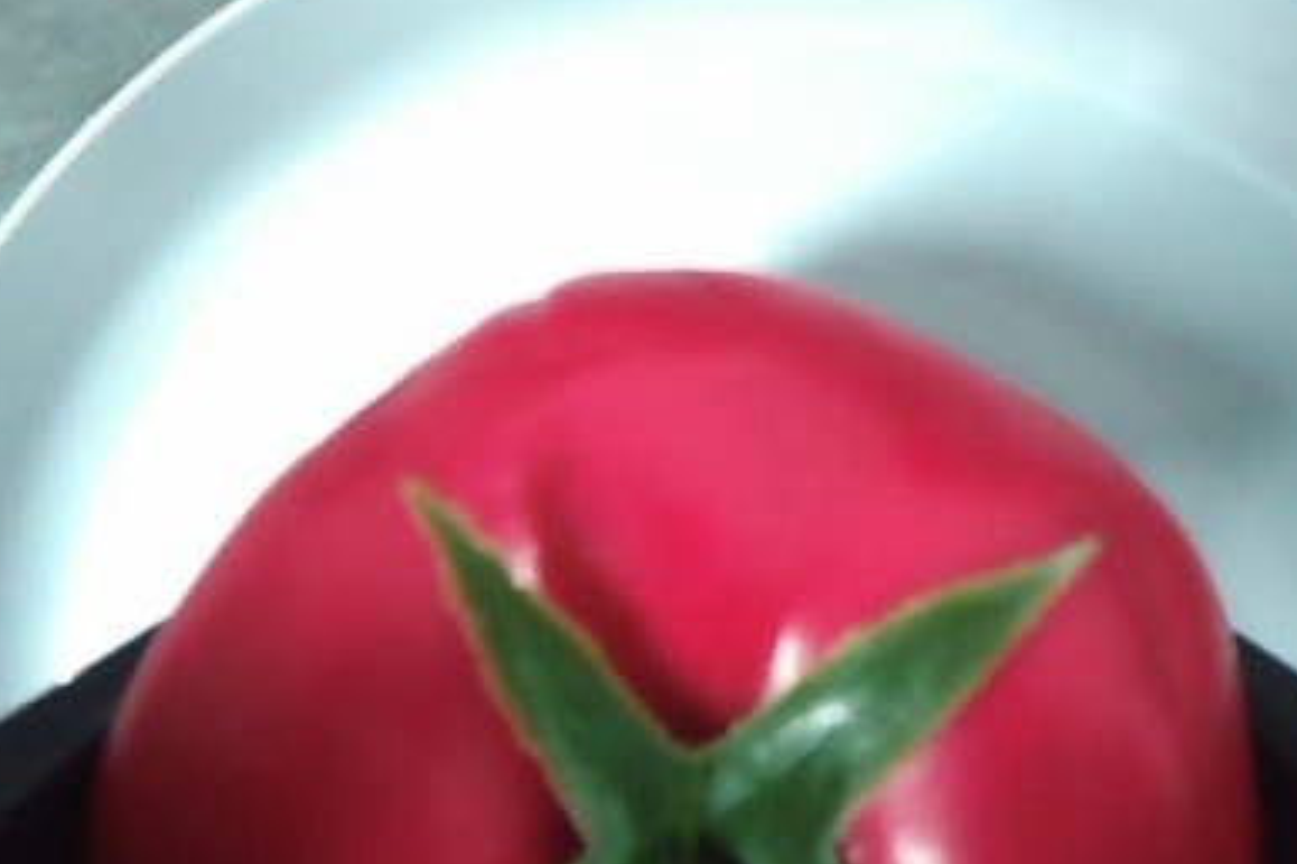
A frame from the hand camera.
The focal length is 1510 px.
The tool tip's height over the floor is 0.03 meters.
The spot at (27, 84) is 0.00 meters above the floor.
